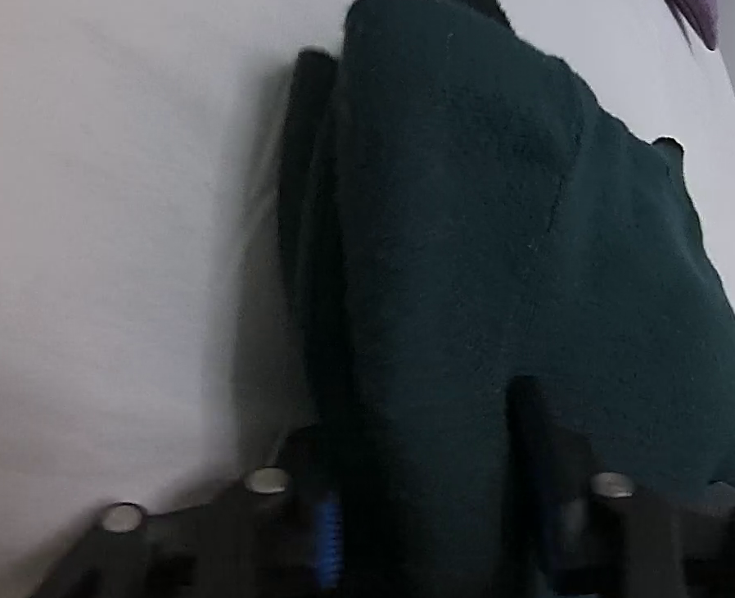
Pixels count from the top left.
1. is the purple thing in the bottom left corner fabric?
The purple thing is in the top right corner, not the bottom left.
2. Of the two, the dark green knitted garment at pixel <501, 215> and the white bed sheet at pixel <26, 101>, which one is farther back?
dark green knitted garment
3. Is point <107, 477> at a shallower depth than point <236, 120>? (yes/no)
yes
4. How far back from the lens is point <362, 254>? Use m. Roughly is fine.
0.09
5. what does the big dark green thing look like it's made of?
soft fabric, maybe fleece or knit
6. What distance separates point <351, 380> from point <107, 477>? Use m. Roughly is fine.
0.05
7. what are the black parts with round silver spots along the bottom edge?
the gripper's fingers
